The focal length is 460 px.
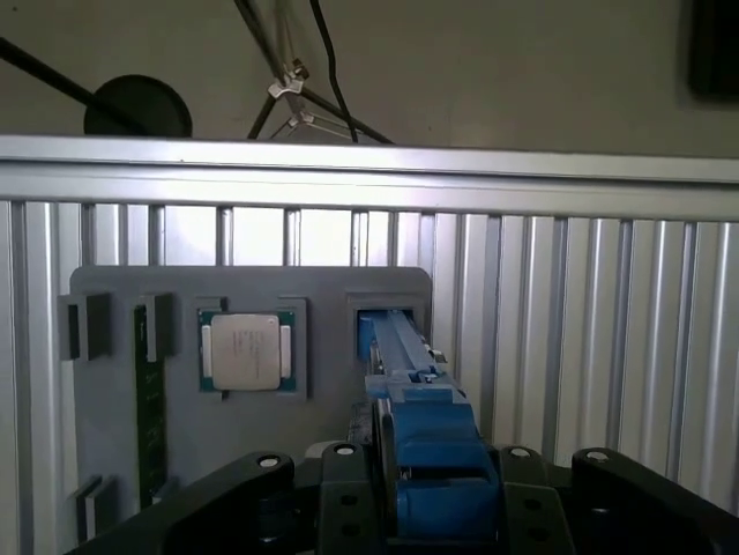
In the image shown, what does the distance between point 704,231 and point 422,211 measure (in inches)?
6.86

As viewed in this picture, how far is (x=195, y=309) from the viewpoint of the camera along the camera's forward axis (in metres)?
0.26

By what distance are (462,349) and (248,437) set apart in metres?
0.14

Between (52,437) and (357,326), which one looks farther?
(52,437)

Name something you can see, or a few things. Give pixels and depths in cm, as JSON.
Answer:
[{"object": "disk", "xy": [398, 348], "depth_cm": 17.6}]

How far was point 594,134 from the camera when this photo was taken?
1089 millimetres

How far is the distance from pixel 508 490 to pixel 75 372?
10.29 inches

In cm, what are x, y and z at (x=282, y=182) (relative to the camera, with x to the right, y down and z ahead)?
(-5.1, -6.0, 27.0)

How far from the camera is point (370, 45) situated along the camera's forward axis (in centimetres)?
106.3

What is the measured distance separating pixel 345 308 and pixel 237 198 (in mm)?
90

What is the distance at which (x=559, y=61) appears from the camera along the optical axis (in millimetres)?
1082

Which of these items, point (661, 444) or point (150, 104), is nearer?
point (661, 444)

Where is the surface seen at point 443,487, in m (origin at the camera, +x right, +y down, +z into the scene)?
(0.016, 0.044, 0.099)

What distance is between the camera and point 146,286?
0.847ft

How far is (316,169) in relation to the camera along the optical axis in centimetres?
27.0

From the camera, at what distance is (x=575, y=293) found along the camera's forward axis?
275 millimetres

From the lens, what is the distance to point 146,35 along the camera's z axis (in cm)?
105.7

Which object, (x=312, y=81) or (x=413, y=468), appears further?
(x=312, y=81)
